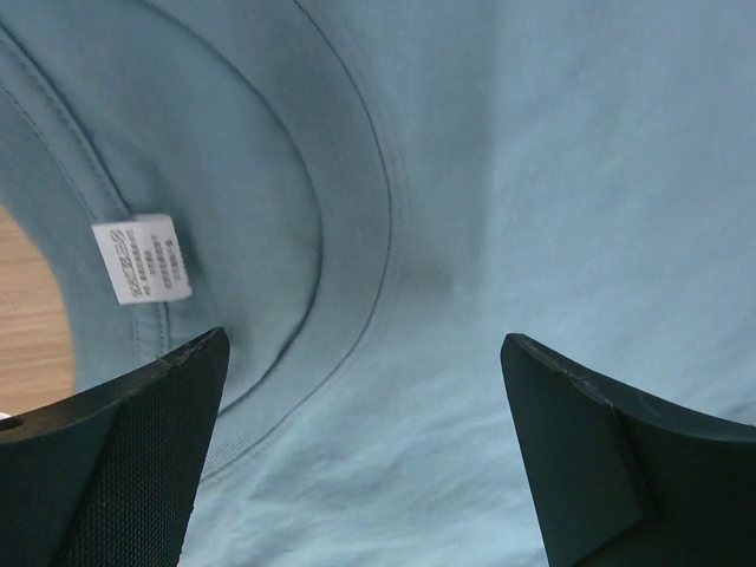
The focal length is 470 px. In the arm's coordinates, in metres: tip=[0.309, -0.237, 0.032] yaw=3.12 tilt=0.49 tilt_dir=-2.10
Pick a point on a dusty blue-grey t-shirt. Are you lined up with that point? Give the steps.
Dusty blue-grey t-shirt: pixel (399, 183)
Going straight down, the gripper lands at: (355, 313)
Gap right in the picture: about 0.015 m
Gap up in the picture: about 0.046 m
Picture right, in the arm's axes = (cos(yaw), sin(yaw)) = (cos(3.12), sin(3.12)) = (-1.000, 0.022)
Picture up, in the arm's axes = (-sin(yaw), cos(yaw)) = (-0.022, -1.000)
Move = gap right * picture right + gap up * picture up = 0.015 * (-1.000, 0.022) + 0.046 * (-0.022, -1.000) = (-0.016, -0.046) m
Goal = tip + move = (0.309, -0.237) + (-0.016, -0.046) = (0.293, -0.283) m
Distance to move = sqrt((-0.016)^2 + (-0.046)^2) = 0.049 m
Lined up (within 0.02 m)? 0.049 >= 0.02, so no
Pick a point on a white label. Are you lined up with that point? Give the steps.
White label: pixel (139, 248)
Going straight down, the gripper lands at: (355, 313)
Gap right in the picture: about -0.066 m
Gap up in the picture: about 0.032 m
Picture right, in the arm's axes = (cos(yaw), sin(yaw)) = (cos(3.12), sin(3.12)) = (-1.000, 0.022)
Picture up, in the arm's axes = (-sin(yaw), cos(yaw)) = (-0.022, -1.000)
Move = gap right * picture right + gap up * picture up = -0.066 * (-1.000, 0.022) + 0.032 * (-0.022, -1.000) = (0.065, -0.033) m
Goal = tip + move = (0.309, -0.237) + (0.065, -0.033) = (0.374, -0.270) m
Distance to move = sqrt(0.065^2 + (-0.033)^2) = 0.073 m
Lined up (within 0.02 m)? 0.073 >= 0.02, so no
